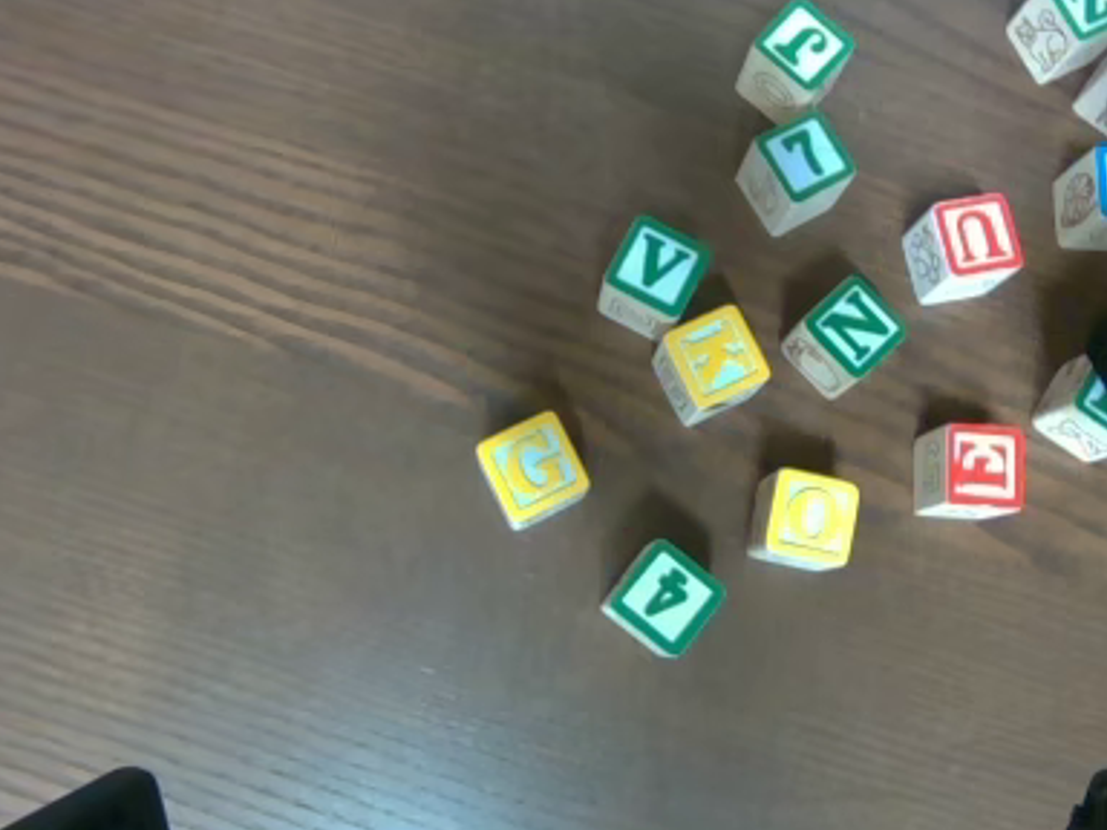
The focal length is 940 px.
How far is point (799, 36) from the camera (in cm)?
35.3
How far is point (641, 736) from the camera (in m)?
0.34
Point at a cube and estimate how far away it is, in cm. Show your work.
Location: (667, 598)
Edge pixels: (629, 572), (702, 628)
Size in pixels = √((702 − 629)² + (628 − 572)²) = 92 px
Actual size ≈ 3.1 cm
Distance = focal length × actual size / size in pixels = 940 × 3.1 / 92 = 31.7 cm
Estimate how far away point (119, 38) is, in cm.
35.9
